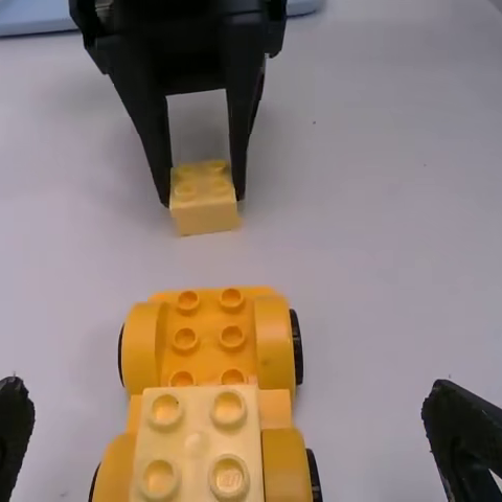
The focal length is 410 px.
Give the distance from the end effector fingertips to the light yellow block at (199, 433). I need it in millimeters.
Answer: 15 millimeters
